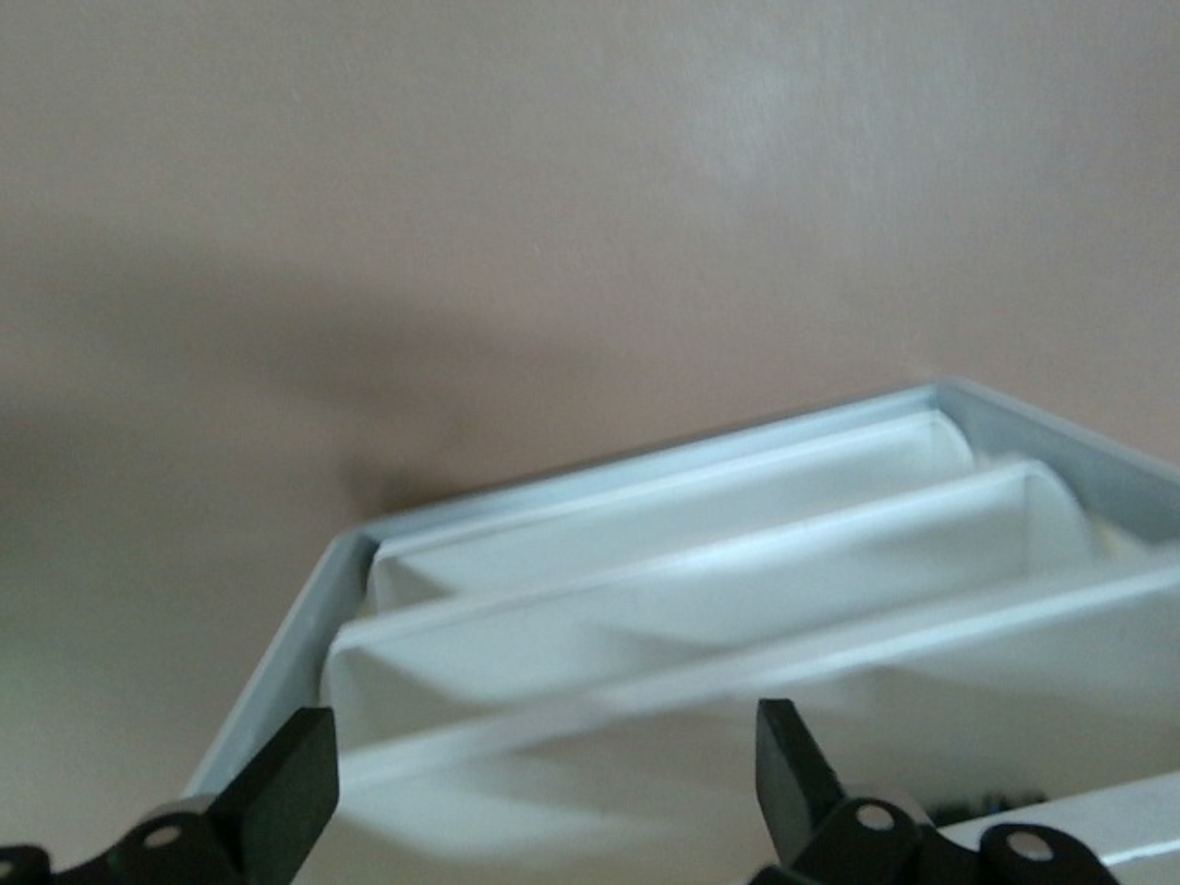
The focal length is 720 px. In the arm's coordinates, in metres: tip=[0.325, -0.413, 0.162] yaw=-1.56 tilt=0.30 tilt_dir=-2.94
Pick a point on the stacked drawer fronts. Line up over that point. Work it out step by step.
Stacked drawer fronts: at (701, 589)
Going straight down, the gripper lands at: (549, 450)
Offset right in the image ~ 0.050 m
Offset up in the image ~ -0.014 m
Image right, in the arm's axes = (cos(yaw), sin(yaw)) = (cos(-1.56), sin(-1.56)) = (0.011, -1.000)
Image up, in the arm's axes = (-sin(yaw), cos(yaw)) = (1.000, 0.011)
Move = offset right * image right + offset up * image up = 0.050 * (0.011, -1.000) + (-0.014) * (1.000, 0.011) = (-0.013, -0.050) m
Goal = tip + move = (0.325, -0.413) + (-0.013, -0.050) = (0.312, -0.463) m
Length of the move = sqrt((-0.013)**2 + (-0.050)**2) = 0.052 m
Lined up before the move (within 0.02 m)? 0.052 >= 0.02, so no
